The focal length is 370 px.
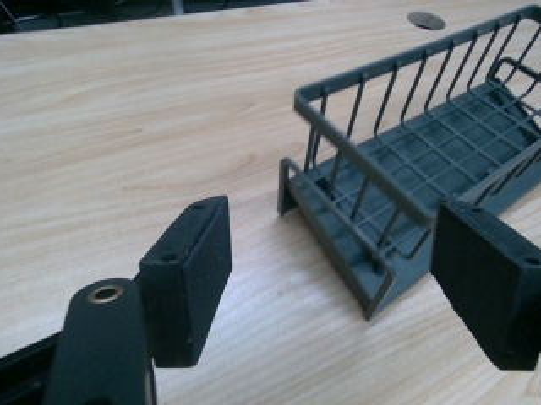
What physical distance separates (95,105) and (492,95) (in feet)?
1.113

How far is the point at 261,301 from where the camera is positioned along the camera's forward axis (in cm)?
22.0

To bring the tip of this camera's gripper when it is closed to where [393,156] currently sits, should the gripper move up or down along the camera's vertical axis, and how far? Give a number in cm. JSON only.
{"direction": "up", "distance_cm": 4.1}

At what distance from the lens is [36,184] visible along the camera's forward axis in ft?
0.869

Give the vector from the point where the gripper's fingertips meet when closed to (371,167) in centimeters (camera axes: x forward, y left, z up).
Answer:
(4.1, -2.5, 2.2)

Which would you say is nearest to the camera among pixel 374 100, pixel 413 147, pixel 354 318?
pixel 354 318

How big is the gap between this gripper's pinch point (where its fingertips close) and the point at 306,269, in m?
0.127

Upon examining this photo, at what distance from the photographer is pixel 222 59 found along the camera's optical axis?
14.65 inches

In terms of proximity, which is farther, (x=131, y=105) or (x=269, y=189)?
(x=131, y=105)

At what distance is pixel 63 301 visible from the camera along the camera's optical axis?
214 mm

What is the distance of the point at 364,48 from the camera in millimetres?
404

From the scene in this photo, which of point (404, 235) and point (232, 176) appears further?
point (232, 176)

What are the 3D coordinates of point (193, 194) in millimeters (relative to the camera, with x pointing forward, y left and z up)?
(266, 54, 5)

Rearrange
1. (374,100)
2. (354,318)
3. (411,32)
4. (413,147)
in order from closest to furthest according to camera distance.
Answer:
(354,318), (413,147), (374,100), (411,32)

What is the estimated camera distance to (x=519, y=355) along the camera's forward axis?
0.068 m

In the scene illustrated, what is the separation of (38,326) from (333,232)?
0.170m

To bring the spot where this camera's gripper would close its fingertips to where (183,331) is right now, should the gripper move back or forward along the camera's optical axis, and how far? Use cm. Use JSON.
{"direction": "back", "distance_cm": 4.4}

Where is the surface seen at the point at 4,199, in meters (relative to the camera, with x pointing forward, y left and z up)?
(0.256, 0.176, 0.002)

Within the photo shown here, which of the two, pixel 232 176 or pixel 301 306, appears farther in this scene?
pixel 232 176

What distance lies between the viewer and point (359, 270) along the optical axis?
20.5 centimetres

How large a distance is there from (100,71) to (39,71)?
0.051 meters

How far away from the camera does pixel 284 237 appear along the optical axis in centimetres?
24.8

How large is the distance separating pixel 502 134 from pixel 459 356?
175 mm

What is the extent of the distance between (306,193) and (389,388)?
0.118m

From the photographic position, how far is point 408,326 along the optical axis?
213 mm

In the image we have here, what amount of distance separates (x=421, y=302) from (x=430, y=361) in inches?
1.39

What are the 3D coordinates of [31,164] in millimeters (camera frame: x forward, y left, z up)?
(276, 172, 27)
